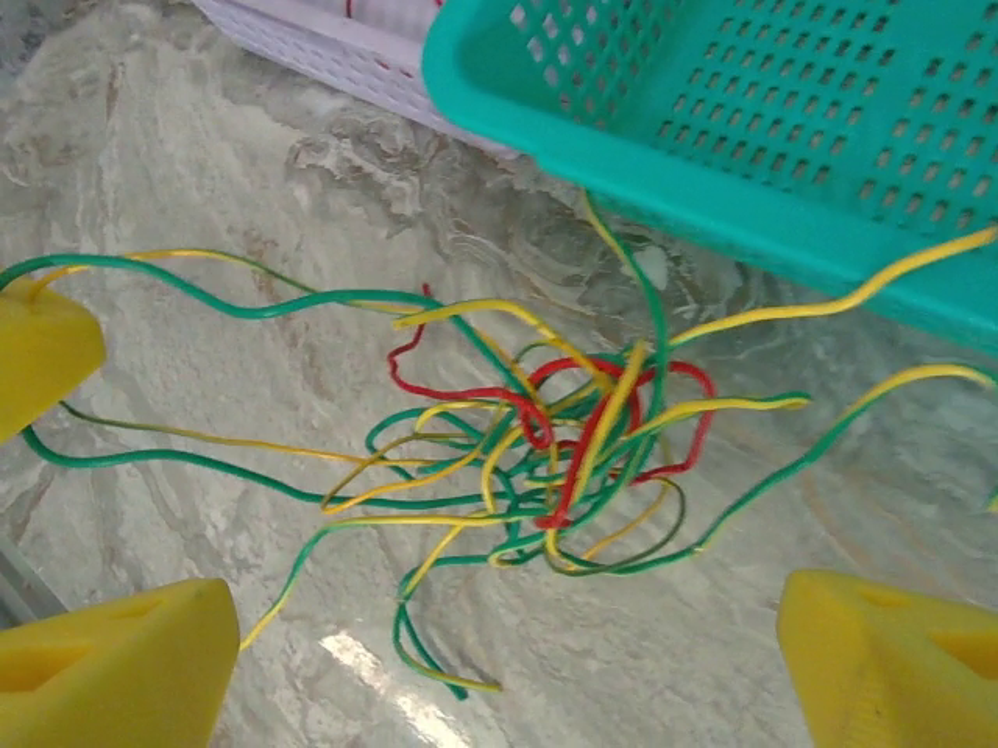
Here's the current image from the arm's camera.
Say whether the arm needs to shift left or right to align with the teal basket at (813,139). -> right
Let me know the depth of the teal basket at (813,139). Report lengths in cm. Leave out the unit. -> 26.0
